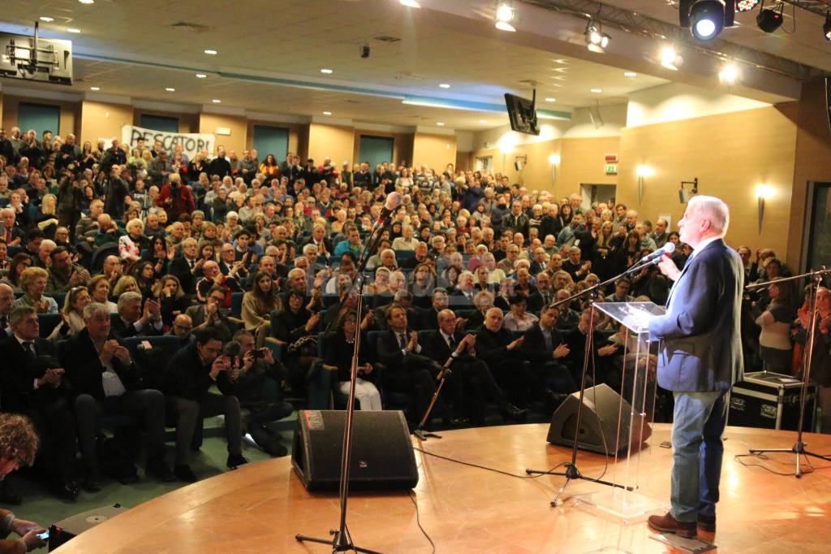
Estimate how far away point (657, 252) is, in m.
2.92
